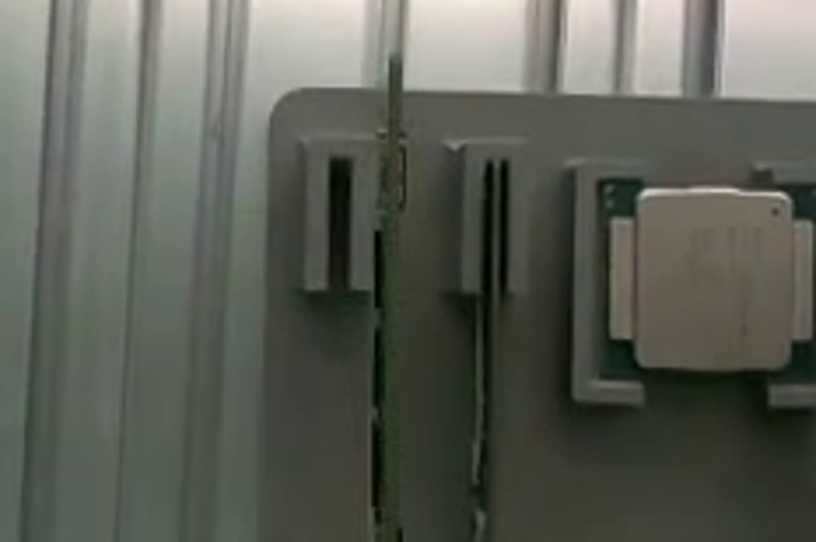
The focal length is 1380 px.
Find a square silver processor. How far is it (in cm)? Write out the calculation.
Position in the image: (712, 291)
Opposite edges: (714, 190), (714, 372)
Size in the image = 372 − 190 = 182 px
Real size ≈ 4.3 cm
Distance from the camera = focal length × real size / size in the image = 1380 × 4.3 / 182 = 32.6 cm
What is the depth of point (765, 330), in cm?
32.7
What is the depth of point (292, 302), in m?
0.338
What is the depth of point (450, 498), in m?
0.337
